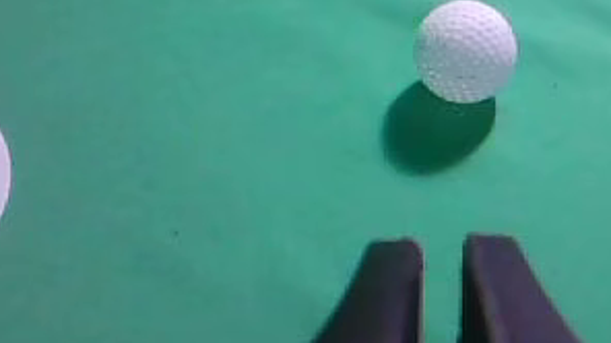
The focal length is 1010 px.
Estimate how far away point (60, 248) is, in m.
0.346
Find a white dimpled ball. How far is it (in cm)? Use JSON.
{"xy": [463, 42], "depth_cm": 36.7}
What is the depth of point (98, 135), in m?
0.382
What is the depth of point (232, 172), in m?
0.370
